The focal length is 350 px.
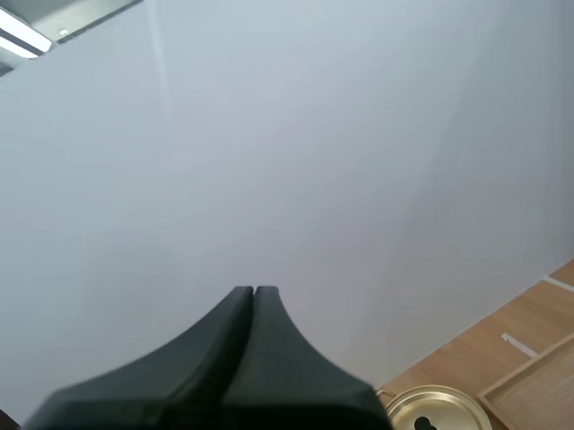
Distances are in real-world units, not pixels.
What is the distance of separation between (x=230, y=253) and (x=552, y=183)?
0.642m

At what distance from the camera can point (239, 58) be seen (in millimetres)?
510

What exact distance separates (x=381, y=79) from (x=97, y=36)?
0.426 m

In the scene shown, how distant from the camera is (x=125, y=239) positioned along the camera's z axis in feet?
1.765

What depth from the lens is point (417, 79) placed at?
586mm

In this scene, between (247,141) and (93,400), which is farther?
(247,141)

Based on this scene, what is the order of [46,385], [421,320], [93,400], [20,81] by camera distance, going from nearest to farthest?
[93,400], [20,81], [46,385], [421,320]

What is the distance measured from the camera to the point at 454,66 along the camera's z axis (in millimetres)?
595

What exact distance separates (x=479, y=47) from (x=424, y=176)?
0.237m

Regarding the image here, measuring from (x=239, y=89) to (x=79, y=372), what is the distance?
0.527 meters

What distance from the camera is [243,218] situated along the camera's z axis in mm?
575

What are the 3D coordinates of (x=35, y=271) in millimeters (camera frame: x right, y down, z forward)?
(-384, 93, 520)

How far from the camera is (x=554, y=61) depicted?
0.635 meters

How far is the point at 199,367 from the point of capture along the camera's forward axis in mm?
66

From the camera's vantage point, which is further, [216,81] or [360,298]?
[360,298]

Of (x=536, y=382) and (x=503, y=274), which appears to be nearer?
(x=536, y=382)

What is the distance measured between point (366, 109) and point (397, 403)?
0.489m

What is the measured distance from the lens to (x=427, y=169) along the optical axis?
0.632 meters

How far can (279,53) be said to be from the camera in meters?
0.522

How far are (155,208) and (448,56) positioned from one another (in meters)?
0.543

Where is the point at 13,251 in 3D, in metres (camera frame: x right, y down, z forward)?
(-0.406, 0.061, 0.508)

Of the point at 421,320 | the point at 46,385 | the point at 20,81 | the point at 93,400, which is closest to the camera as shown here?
the point at 93,400

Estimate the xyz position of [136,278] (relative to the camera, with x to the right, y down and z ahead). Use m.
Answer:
(-0.246, 0.109, 0.556)
